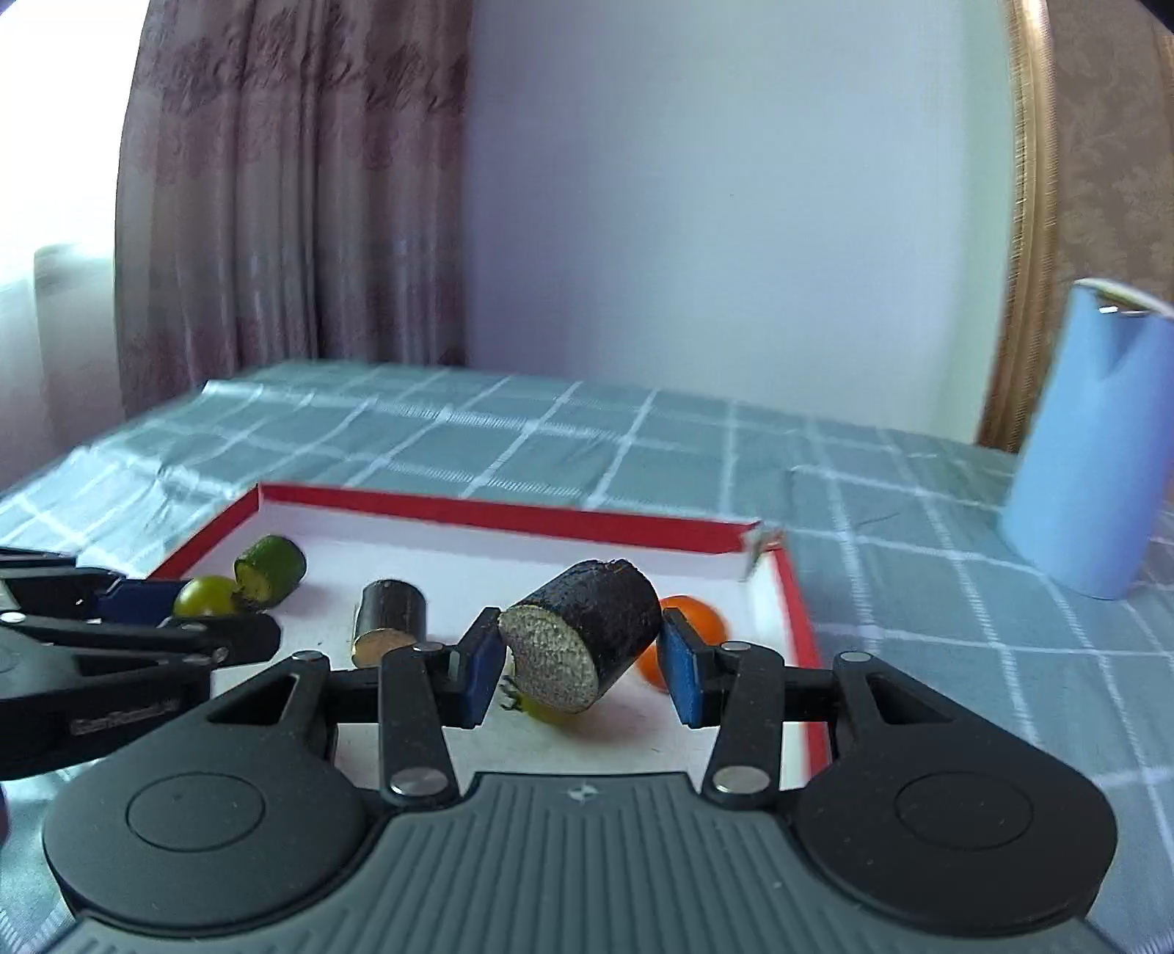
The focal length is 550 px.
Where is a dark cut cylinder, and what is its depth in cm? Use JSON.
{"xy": [572, 637], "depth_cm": 11.9}
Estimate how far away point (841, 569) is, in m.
0.315
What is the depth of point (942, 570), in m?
0.313
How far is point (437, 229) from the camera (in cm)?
123.3
